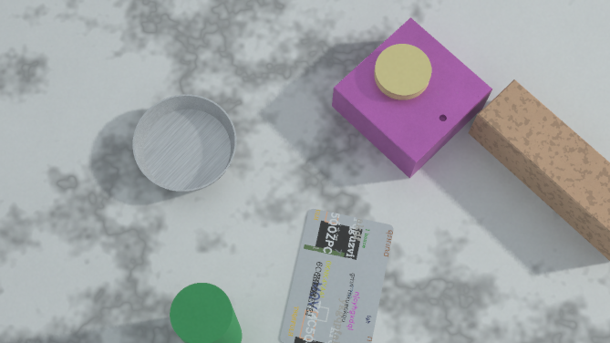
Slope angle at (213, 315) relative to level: 0 degrees
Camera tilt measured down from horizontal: 70 degrees
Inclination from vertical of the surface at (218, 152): 90 degrees
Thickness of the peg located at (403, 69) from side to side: 3 cm
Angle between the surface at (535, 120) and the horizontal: 0 degrees
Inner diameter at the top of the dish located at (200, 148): 6 cm
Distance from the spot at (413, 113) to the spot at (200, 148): 14 cm
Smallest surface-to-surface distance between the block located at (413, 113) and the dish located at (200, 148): 7 cm
